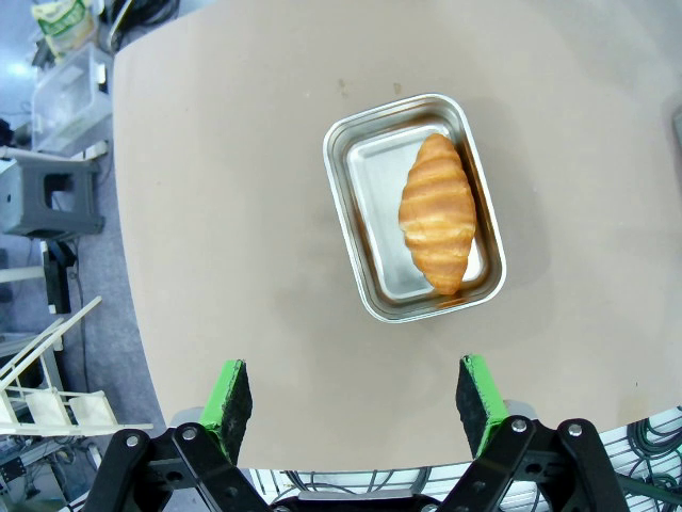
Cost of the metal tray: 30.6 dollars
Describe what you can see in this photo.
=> A croissant sits in a rectangular metal tray on a plain beige table, with two black and green gripper fingers reaching in from the bottom edge. To the left, beyond the table, there is a cluttered floor with a grey stool, a clear plastic bin and a cream-colored rack. Some cables are visible near the bottom right.
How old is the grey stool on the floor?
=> I can't tell the stool's age from the photo.
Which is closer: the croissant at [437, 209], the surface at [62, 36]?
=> the croissant at [437, 209]
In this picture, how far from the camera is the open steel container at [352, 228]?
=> around 0.345 m
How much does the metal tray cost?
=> The metal tray costs 30.6 dollars.
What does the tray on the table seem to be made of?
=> It seems to be made of shiny metal, probably stainless steel.
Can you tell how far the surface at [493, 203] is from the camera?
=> around 0.353 m
